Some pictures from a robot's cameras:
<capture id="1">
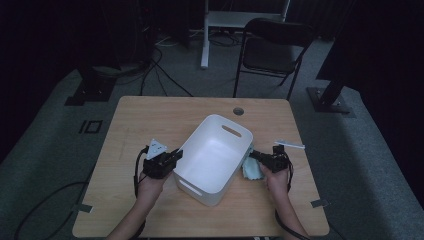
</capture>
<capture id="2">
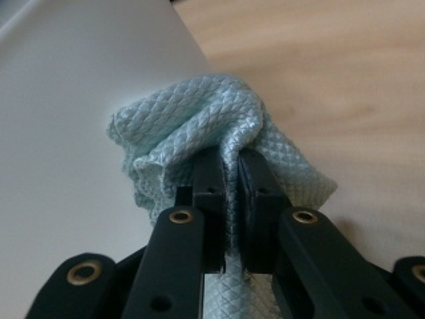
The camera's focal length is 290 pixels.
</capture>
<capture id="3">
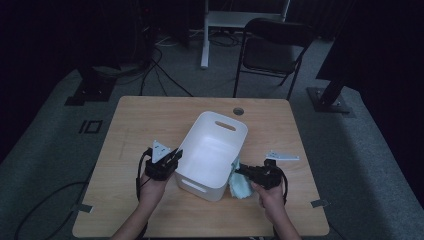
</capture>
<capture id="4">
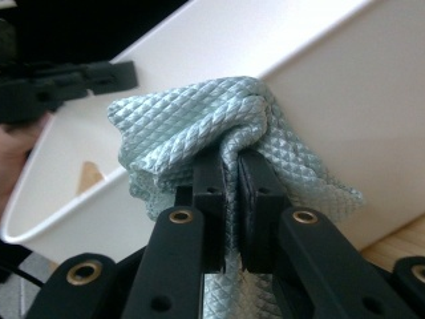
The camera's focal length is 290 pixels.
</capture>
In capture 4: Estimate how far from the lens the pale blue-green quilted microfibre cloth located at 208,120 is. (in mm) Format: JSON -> {"answer_mm": 95}
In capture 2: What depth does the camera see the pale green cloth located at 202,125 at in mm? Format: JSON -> {"answer_mm": 95}
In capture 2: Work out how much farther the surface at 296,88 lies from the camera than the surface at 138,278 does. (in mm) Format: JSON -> {"answer_mm": 163}
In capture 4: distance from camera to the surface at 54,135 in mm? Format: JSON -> {"answer_mm": 214}
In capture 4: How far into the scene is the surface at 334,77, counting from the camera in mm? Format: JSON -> {"answer_mm": 122}
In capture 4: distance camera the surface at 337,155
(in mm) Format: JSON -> {"answer_mm": 144}
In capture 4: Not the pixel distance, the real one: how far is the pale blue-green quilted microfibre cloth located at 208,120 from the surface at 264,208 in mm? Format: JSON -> {"answer_mm": 35}
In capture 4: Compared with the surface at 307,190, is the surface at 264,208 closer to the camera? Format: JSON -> {"answer": true}
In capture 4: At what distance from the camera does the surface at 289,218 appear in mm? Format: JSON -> {"answer_mm": 72}
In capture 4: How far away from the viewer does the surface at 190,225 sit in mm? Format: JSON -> {"answer_mm": 68}
